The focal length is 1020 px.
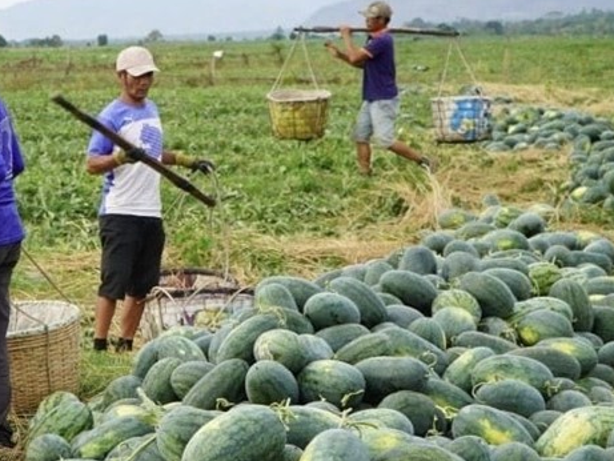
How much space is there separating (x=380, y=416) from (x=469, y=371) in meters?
0.93

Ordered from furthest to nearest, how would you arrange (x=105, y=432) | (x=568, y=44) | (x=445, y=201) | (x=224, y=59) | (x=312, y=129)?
1. (x=568, y=44)
2. (x=224, y=59)
3. (x=312, y=129)
4. (x=445, y=201)
5. (x=105, y=432)

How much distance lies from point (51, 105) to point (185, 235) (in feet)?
48.6

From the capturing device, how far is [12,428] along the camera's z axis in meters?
5.38

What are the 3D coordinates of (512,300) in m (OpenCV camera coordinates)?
(1.02, 0.35, 5.08)

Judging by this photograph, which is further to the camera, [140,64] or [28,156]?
[28,156]

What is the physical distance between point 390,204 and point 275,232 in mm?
1382

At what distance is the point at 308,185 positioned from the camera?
11.3m

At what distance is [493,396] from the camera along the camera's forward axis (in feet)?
13.0

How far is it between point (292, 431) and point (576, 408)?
1345 mm

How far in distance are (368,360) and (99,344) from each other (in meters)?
3.17

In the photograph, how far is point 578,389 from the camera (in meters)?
4.34

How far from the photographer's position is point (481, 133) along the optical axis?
42.5 feet

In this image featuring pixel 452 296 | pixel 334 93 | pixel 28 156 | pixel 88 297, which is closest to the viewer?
pixel 452 296

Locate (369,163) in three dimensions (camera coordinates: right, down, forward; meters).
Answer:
(0.74, -0.79, 12.05)

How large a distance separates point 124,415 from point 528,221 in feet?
13.7

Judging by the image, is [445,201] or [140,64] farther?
[445,201]

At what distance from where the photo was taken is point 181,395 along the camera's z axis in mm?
3921

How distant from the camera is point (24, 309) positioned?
626 cm

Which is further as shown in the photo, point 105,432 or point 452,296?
point 452,296

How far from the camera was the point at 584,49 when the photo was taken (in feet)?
153

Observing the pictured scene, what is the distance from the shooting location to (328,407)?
3.46 meters

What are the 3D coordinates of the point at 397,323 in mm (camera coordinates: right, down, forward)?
(413, 422, 4663)
